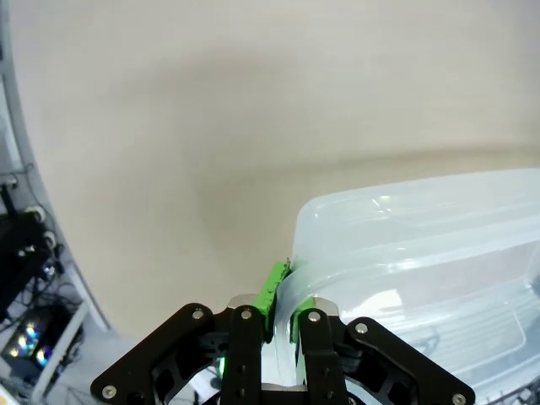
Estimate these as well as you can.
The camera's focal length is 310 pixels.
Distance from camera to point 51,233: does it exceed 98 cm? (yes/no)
yes
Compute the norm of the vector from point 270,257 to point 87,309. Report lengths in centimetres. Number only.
165.2
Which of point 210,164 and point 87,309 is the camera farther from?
point 87,309
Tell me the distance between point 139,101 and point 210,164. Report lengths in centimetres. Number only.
7.8
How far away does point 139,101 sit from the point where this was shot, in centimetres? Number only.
21.8
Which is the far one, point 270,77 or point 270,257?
point 270,257
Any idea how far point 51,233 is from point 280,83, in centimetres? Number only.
154.0
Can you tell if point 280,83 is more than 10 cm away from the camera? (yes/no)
yes
